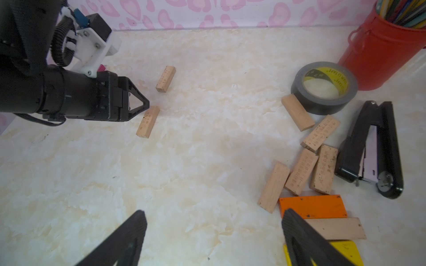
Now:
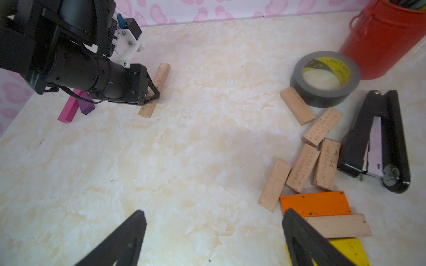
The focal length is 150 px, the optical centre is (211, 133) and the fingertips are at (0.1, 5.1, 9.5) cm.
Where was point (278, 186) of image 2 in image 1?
[278, 188]
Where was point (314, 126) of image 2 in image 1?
[313, 132]
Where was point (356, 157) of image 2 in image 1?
[353, 163]
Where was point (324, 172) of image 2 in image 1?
[321, 176]
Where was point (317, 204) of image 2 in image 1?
[314, 207]
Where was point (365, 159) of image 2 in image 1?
[361, 165]
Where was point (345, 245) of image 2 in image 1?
[341, 247]
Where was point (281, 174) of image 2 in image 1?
[281, 176]
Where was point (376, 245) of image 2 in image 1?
[370, 248]
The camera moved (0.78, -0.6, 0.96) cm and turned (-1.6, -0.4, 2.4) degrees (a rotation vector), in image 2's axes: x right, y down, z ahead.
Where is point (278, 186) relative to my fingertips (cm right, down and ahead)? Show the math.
In image 1: (278, 188)
Lens distortion: small
Without the rotation = (278, 188) rotated by (1.6, 0.4, -2.4) degrees = (281, 181)
Shift in y = 181 - 186 = -5 px, too small to triangulate
Depth: about 23.8 cm
Right of the camera: about 10.8 cm
Down from the camera: about 8.0 cm
From the fingertips = (right, down, depth) - fingertips = (10.8, 8.0, 23.8) - (0.1, 5.1, 9.5) = (10.7, 2.9, 14.3) cm
Between the fingers? no
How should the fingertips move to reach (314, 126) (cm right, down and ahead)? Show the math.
In image 1: (313, 132)
Lens distortion: small
Without the rotation = (313, 132) rotated by (1.6, 0.4, -2.4) degrees = (314, 123)
Shift in y = 123 - 126 = -3 px, too small to triangulate
Depth: about 26.4 cm
Right of the camera: about 18.3 cm
Down from the camera: about -1.1 cm
From the fingertips = (right, down, depth) - fingertips = (18.3, -1.1, 26.4) - (0.1, 5.1, 9.5) = (18.2, -6.2, 16.9) cm
Between the fingers? no
